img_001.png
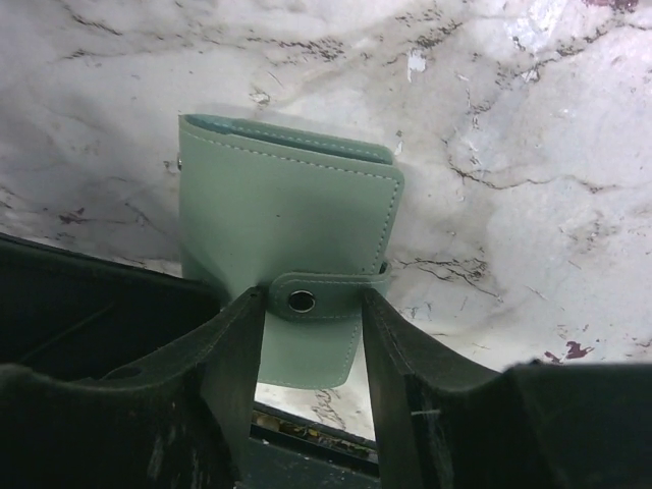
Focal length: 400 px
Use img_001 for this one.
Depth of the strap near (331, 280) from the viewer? Approximately 143 millimeters
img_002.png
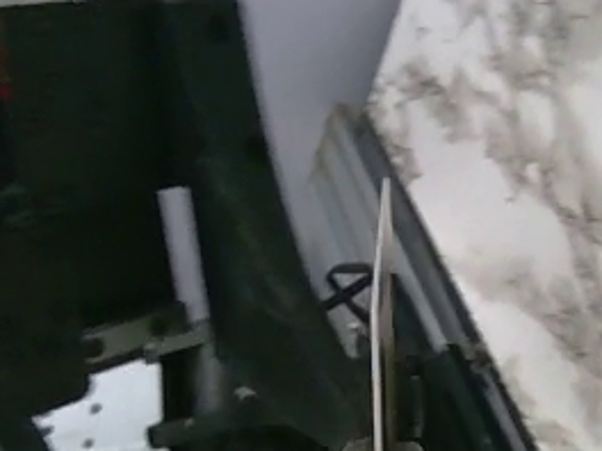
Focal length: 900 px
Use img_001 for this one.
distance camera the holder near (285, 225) Approximately 135 millimeters
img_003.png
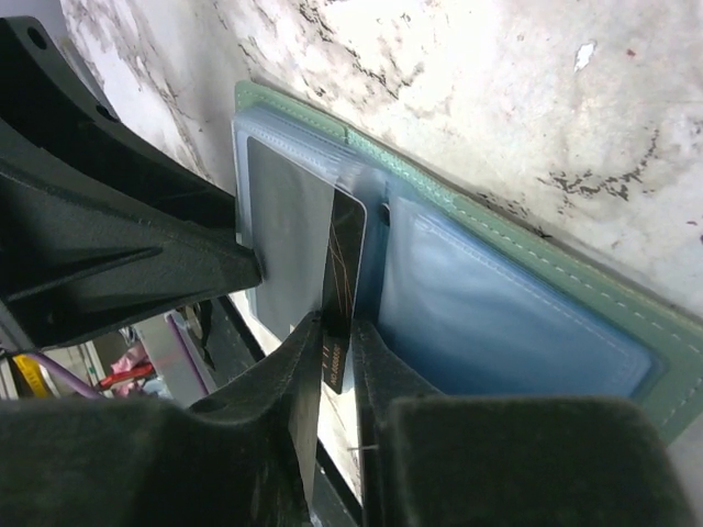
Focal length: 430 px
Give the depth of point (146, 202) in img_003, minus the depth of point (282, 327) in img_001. 26 millimeters
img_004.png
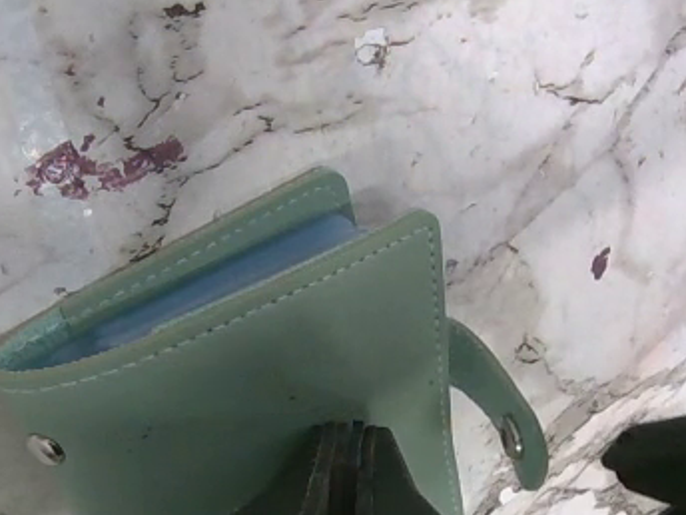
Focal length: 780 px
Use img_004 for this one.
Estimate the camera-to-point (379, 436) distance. Approximately 131 millimeters
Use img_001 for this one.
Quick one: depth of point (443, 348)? Approximately 90 millimeters
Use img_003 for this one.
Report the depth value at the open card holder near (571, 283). Approximately 83 millimeters
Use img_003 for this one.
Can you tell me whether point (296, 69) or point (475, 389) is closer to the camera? Point (475, 389)
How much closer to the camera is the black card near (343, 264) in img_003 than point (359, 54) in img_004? 25 millimeters
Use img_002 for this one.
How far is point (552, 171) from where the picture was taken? Approximately 421 millimeters
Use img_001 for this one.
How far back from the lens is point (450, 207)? Approximately 145 millimeters
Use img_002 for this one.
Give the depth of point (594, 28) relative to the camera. Approximately 404 millimeters
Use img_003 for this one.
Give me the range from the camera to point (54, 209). Approximately 134 millimeters
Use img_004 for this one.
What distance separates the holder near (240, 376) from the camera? Approximately 130 millimeters
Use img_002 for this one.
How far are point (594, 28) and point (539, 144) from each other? Approximately 61 millimeters
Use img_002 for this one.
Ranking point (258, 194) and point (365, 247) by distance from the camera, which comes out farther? Point (365, 247)
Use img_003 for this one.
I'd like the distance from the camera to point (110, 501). Approximately 30 millimeters
